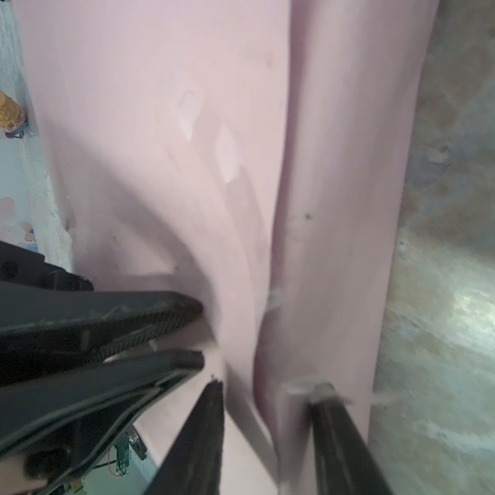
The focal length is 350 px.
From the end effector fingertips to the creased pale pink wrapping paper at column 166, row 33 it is four inches.
